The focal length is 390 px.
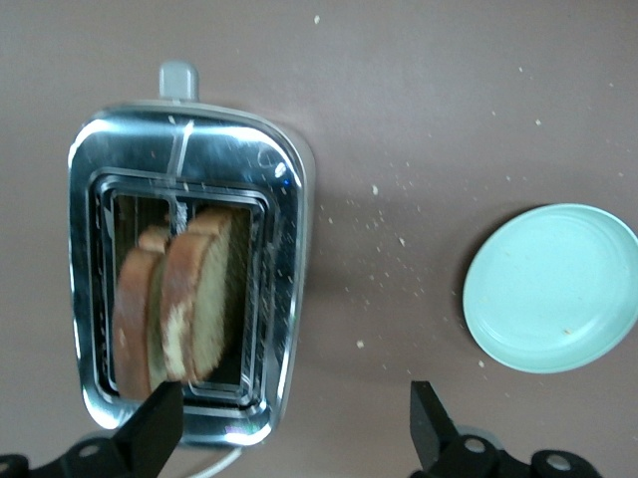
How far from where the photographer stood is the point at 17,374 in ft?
1.583

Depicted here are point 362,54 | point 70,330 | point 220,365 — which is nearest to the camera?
point 220,365

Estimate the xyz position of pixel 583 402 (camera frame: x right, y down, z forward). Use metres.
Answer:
(0.330, 0.202, 0.484)

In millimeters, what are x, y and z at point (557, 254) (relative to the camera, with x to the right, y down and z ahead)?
(264, 12, 429)

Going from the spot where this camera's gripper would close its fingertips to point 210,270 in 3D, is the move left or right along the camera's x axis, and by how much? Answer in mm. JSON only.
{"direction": "left", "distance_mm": 55}

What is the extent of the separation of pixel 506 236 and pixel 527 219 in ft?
0.090

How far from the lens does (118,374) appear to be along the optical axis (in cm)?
22.2

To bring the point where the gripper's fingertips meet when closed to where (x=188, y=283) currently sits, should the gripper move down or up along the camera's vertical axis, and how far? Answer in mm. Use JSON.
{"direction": "up", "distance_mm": 41}

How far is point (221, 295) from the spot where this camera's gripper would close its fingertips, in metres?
0.105

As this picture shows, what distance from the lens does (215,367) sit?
0.928 feet

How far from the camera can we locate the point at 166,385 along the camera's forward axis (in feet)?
0.468

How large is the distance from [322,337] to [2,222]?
0.387 metres

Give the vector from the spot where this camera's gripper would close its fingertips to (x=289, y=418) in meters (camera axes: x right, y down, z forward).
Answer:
(-0.032, 0.164, 0.332)

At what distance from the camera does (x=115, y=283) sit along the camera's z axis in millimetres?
255

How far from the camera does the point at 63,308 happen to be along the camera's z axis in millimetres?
458

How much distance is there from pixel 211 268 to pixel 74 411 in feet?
1.391

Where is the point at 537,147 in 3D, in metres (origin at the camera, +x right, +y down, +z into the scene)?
(0.228, -0.101, 0.405)

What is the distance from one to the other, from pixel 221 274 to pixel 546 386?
44.7 centimetres

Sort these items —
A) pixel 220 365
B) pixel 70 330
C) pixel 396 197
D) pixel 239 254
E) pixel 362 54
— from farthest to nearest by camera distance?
pixel 70 330
pixel 396 197
pixel 362 54
pixel 220 365
pixel 239 254

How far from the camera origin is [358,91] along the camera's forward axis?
1.291 ft

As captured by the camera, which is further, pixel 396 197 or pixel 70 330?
pixel 70 330

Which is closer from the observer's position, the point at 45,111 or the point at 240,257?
the point at 240,257

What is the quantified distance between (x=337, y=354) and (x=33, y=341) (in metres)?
0.373

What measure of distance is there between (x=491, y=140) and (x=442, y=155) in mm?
54

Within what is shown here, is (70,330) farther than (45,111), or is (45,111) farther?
(70,330)

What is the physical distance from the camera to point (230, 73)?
0.391 m

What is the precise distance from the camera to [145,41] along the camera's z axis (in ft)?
1.258
